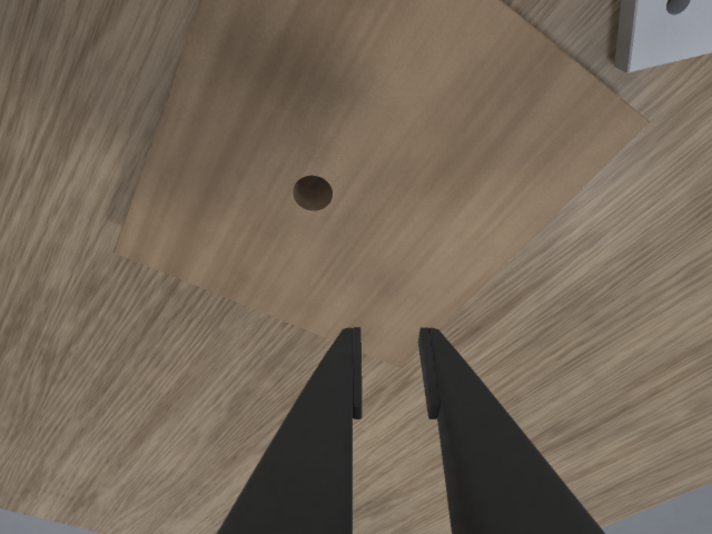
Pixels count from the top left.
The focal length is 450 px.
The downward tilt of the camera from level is 52 degrees.
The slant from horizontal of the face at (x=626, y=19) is 90 degrees.
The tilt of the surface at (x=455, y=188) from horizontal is 0 degrees.
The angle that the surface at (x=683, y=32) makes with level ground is 0 degrees.
